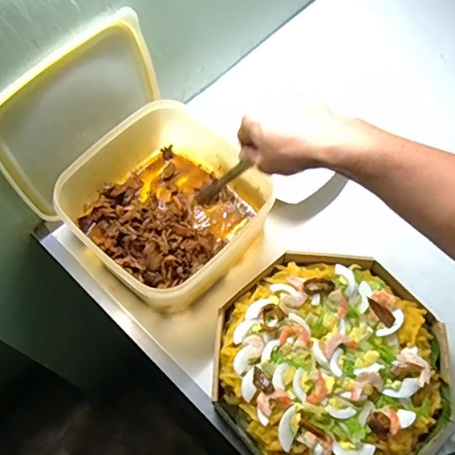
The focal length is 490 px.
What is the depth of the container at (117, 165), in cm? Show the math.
Edge pixels: (103, 136), (232, 267)
Real span ≈ 23.2 cm
Apparent span = sqrt((232 - 103)^2 + (267 - 136)^2) = 184 px
Distance from the camera = focal length * real span / apparent span = 490 * 23.2 / 184 = 61.8 cm
